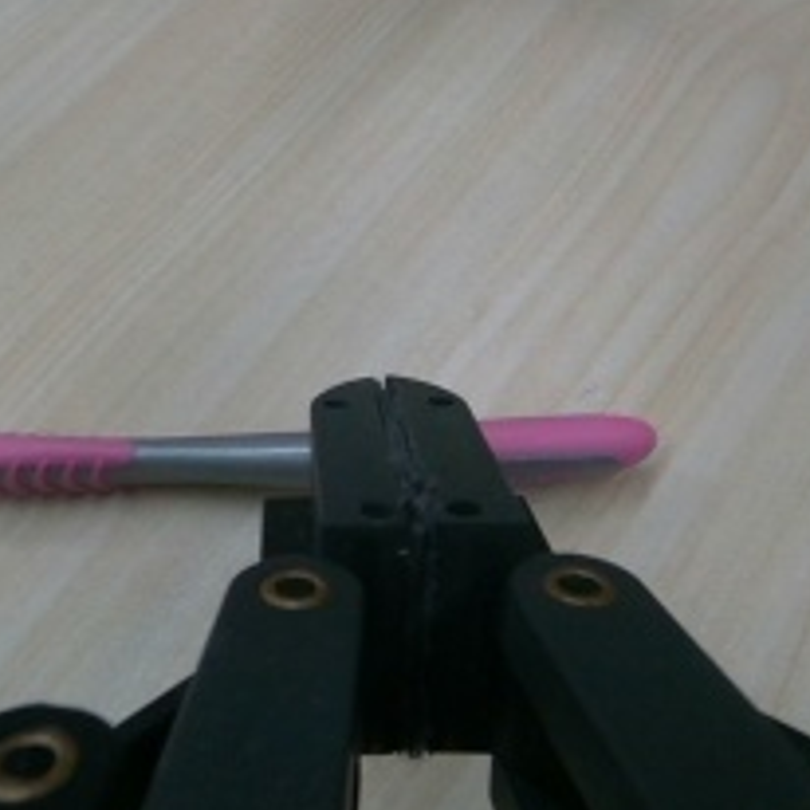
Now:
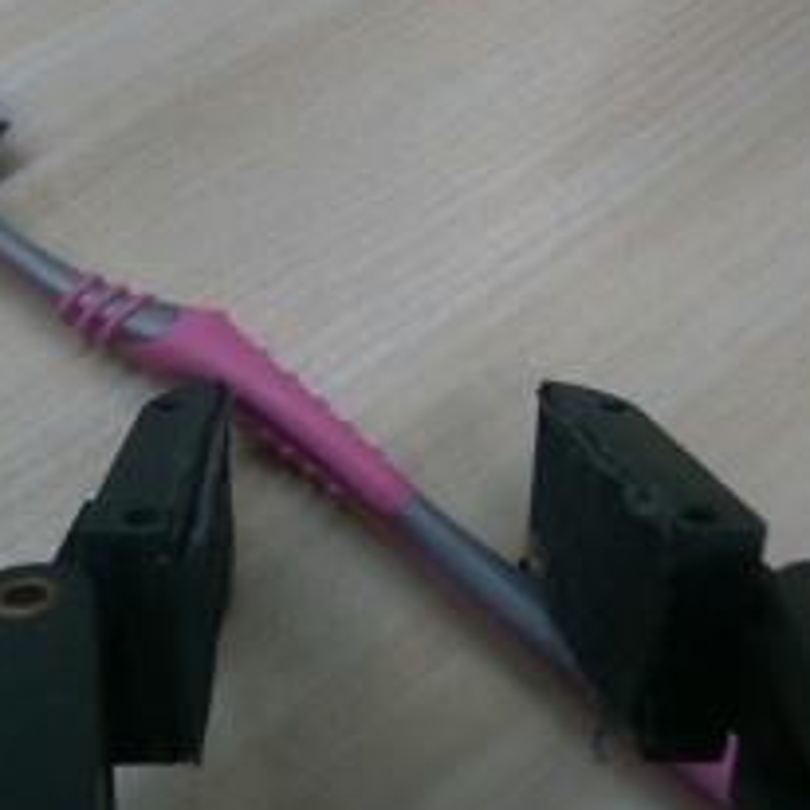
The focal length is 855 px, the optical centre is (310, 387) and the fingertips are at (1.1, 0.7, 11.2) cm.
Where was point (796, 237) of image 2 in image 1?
[401, 132]
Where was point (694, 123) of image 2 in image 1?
[314, 92]
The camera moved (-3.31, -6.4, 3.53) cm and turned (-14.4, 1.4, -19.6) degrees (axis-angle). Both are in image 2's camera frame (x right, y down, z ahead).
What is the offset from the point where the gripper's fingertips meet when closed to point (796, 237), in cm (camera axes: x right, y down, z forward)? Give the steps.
Same point in image 1: (401, 132)
Lens distortion: small
With the camera's turn undone = (401, 132) rotated by (14.4, -1.4, 19.6) degrees = (517, -71)
Disparity in y = -71 - 237 = -308 px
Pixels from centre = -71 - 387 = -458 px
Depth = (focal length · move down - pixels from centre · move ahead) / disparity = (855 · (-6.4) - (-458) · 3.53) / (-308) = (-5472 - (-1616.74)) / (-308) = -3855.26 / (-308) = 12.5 cm
Right of the camera = (x - centre x) · depth / focal length = (796 - 310) · 12.5 / 855 = 7.1 cm
Down from the camera = (y - centre y) · depth / focal length = (237 - 387) · 12.5 / 855 = -2.2 cm
Offset = (right, down, depth) - fingertips = (7.1, -2.2, 12.5) - (1.1, 0.7, 11.2) = (6.0, -2.9, 1.3) cm
Is that point where the fingertips would close? no
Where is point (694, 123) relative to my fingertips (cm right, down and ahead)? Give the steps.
Same point in image 1: (314, 92)
Lens distortion: small
With the camera's turn undone = (314, 92) rotated by (14.4, -1.4, 19.6) degrees = (444, -154)
Disparity in y = -154 - 123 = -277 px
Pixels from centre = -154 - 387 = -541 px
Depth = (focal length · move down - pixels from centre · move ahead) / disparity = (855 · (-6.4) - (-541) · 3.53) / (-277) = (-5472 - (-1909.73)) / (-277) = -3562.27 / (-277) = 12.9 cm
Right of the camera = (x - centre x) · depth / focal length = (694 - 310) · 12.9 / 855 = 5.8 cm
Down from the camera = (y - centre y) · depth / focal length = (123 - 387) · 12.9 / 855 = -4.0 cm
Offset = (right, down, depth) - fingertips = (5.8, -4.0, 12.9) - (1.1, 0.7, 11.2) = (4.7, -4.7, 1.7) cm
Is that point where the fingertips would close? no
